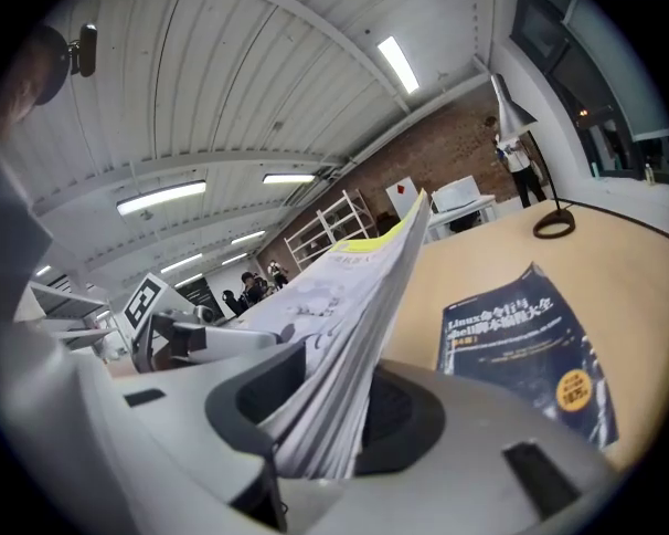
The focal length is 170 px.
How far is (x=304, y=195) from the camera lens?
416.4 centimetres

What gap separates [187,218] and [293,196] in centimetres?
264.9

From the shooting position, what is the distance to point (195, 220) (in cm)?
286.0

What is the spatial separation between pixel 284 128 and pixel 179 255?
4.51 meters

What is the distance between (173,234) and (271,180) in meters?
2.33

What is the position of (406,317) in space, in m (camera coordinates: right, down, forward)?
(0.172, 0.119, 0.372)

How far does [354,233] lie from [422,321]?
3.81m

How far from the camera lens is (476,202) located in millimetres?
1279

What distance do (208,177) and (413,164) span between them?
149.44 inches

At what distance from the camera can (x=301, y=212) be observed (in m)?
5.30

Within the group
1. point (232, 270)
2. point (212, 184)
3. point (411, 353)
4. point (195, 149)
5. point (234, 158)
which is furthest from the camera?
point (232, 270)

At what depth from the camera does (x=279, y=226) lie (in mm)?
5519

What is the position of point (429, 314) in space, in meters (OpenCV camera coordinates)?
(0.212, 0.104, 0.337)

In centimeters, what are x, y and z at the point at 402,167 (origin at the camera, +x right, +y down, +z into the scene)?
(146.5, -212.1, 310.9)

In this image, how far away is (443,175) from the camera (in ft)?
8.85

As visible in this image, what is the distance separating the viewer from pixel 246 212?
374.0cm

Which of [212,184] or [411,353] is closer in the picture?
[411,353]

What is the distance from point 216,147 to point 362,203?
326.1 cm

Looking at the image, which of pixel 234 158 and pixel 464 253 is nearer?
pixel 464 253

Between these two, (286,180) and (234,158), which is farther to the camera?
(286,180)

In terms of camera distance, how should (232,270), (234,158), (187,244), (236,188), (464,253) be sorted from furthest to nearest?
(232,270), (187,244), (236,188), (234,158), (464,253)

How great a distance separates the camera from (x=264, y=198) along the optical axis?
383.2cm

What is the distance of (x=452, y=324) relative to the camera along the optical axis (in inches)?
8.72
